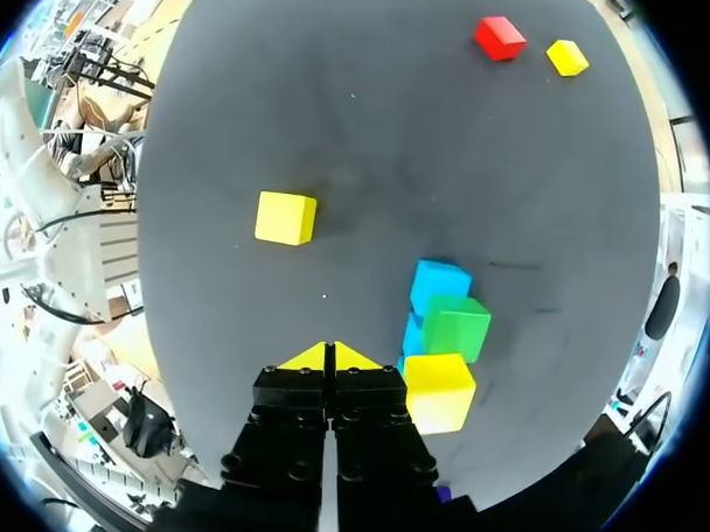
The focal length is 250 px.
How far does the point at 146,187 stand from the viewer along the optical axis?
0.181 metres

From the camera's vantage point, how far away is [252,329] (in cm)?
19.6

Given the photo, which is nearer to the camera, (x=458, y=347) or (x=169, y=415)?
(x=458, y=347)

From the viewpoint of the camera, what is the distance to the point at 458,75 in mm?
136

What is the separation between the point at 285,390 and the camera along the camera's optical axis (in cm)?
6.8

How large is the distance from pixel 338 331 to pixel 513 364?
164mm

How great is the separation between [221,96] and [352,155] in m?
0.137

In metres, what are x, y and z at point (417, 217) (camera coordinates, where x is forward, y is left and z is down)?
(0.164, -0.043, -0.033)

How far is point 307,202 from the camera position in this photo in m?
0.147

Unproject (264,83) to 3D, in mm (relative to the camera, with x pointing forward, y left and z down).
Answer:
(152, 72, -150)

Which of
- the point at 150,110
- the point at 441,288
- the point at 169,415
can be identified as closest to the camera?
the point at 441,288

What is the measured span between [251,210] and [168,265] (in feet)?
0.379

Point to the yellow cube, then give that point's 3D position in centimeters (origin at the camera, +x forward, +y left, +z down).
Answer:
(439,390), at (9.2, -3.7, 5.3)

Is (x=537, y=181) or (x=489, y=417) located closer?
(x=537, y=181)

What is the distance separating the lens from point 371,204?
0.166 meters

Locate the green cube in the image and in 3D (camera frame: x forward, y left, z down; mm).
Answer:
[457, 327], at (116, -52, 32)

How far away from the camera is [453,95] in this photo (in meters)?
0.141

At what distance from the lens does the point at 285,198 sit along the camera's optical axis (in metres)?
0.140

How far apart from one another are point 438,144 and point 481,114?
4.7cm
